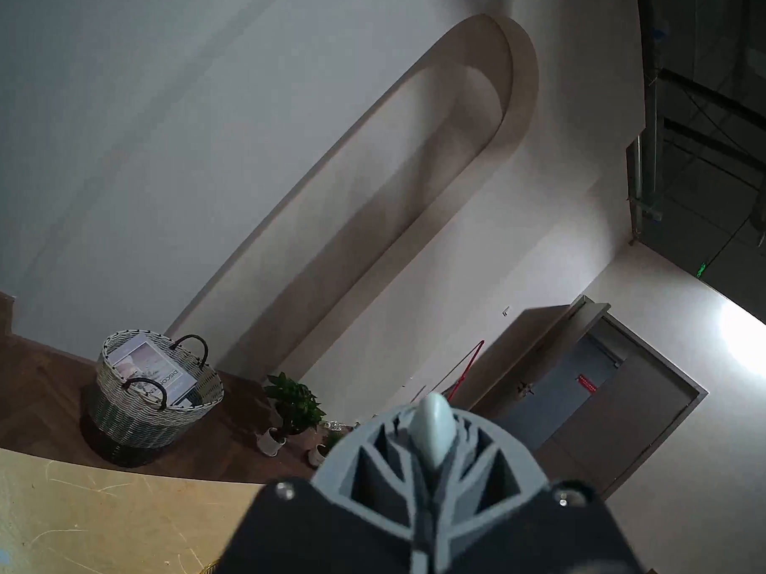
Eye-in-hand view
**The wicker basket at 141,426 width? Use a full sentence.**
Width-wise, the wicker basket at 141,426 comes in at 40.7 centimeters.

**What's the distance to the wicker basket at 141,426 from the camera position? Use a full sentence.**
The camera sees the wicker basket at 141,426 at a depth of 109.3 centimeters.

